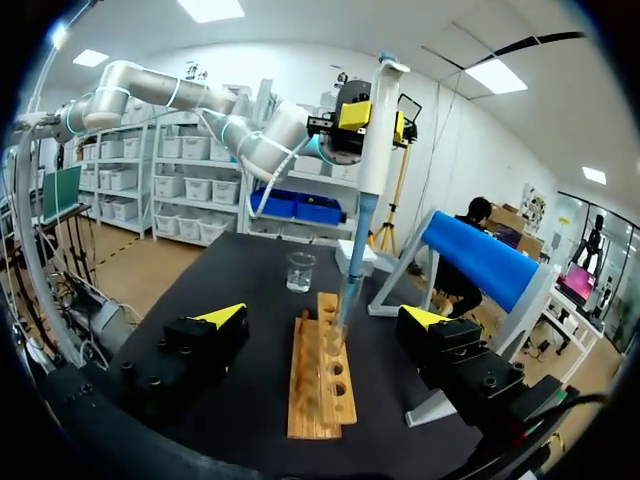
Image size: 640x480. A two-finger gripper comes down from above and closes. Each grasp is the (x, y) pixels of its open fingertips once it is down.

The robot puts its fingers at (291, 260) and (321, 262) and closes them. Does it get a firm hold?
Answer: No

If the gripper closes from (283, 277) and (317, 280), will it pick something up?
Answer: No

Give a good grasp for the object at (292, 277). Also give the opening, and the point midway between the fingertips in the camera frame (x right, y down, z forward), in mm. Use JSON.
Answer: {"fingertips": [[282, 266], [317, 272]], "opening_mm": 86, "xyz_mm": [-60, 85, 506]}

